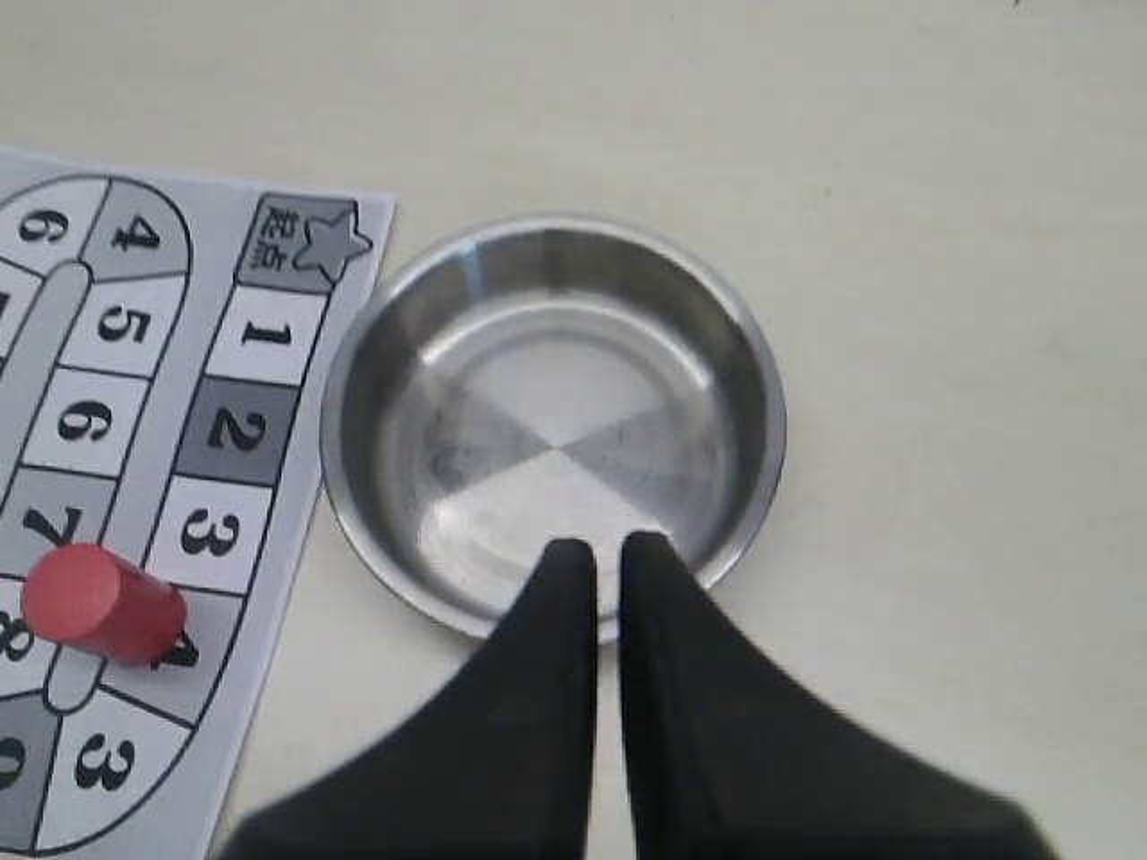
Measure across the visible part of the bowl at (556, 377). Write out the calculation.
Real size ≈ 17.8 cm
Edges: (321, 421), (785, 434)
Size in the image = √((785 − 321)² + (434 − 421)²) = 464 px
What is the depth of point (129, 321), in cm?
40.9
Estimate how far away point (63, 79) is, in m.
0.47
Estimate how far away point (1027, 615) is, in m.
0.35
